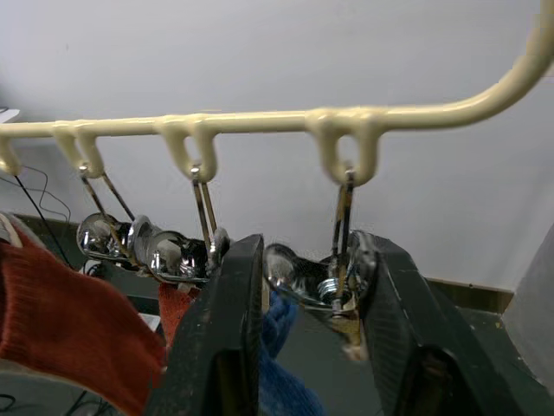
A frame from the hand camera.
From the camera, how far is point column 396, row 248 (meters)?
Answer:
That's 0.084 meters.
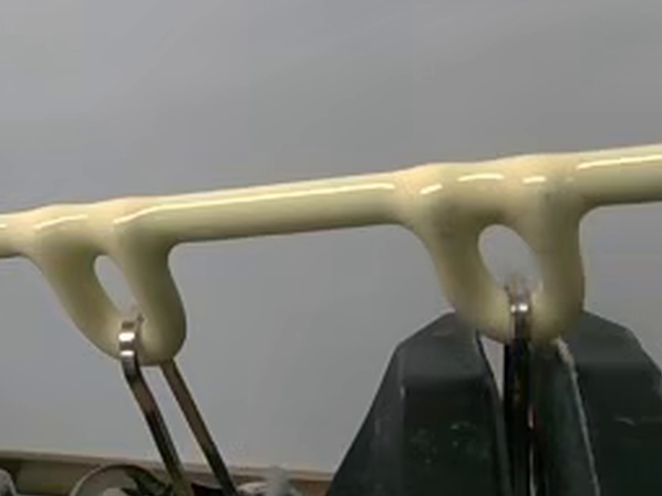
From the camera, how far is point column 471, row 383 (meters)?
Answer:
That's 0.080 meters.
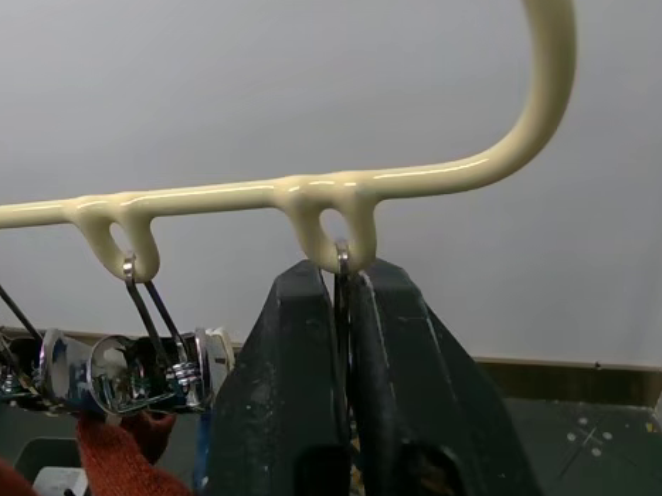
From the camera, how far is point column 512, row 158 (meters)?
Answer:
That's 0.079 meters.
